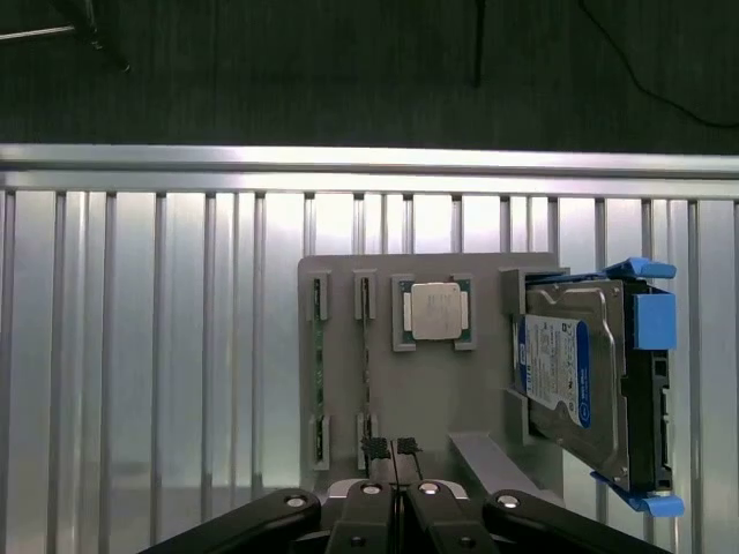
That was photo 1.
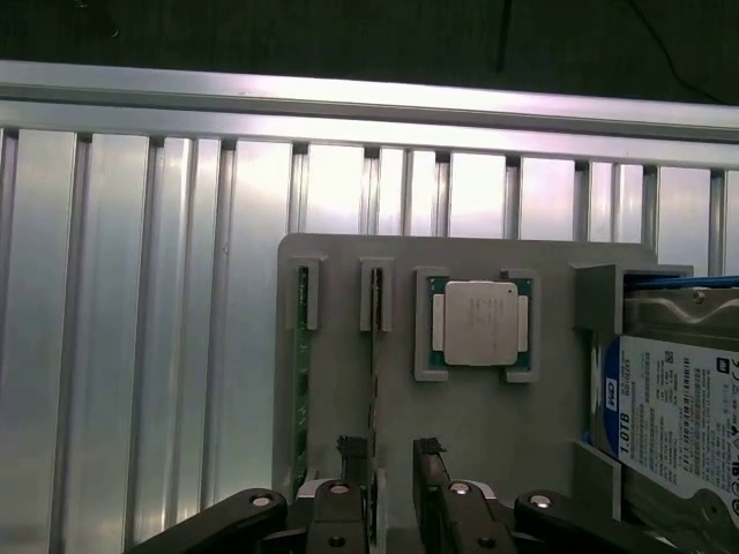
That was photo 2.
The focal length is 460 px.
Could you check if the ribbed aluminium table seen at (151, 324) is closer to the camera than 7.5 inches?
No.
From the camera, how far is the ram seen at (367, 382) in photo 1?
13.8 inches.
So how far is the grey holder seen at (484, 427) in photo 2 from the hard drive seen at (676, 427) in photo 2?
3.6 inches.
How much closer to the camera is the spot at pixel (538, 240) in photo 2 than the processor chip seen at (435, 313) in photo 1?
3.8 inches.
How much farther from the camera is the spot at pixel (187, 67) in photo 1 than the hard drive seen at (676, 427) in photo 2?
40.7 inches.
